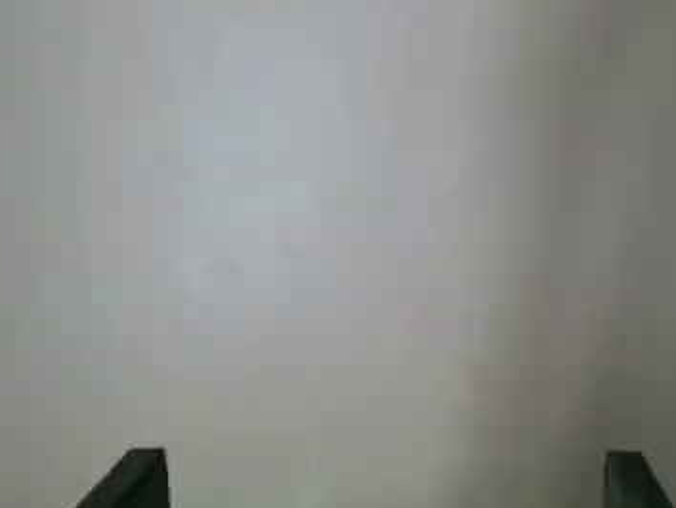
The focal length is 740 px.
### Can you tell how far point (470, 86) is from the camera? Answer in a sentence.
The distance from the camera to point (470, 86) comes out to 58.7 cm.

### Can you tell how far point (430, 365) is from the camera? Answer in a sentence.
The distance from the camera to point (430, 365) comes out to 66.8 cm.

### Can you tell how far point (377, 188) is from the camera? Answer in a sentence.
The distance from the camera to point (377, 188) comes out to 62.2 cm.

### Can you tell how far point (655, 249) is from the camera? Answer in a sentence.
The distance from the camera to point (655, 249) comes out to 61.1 cm.

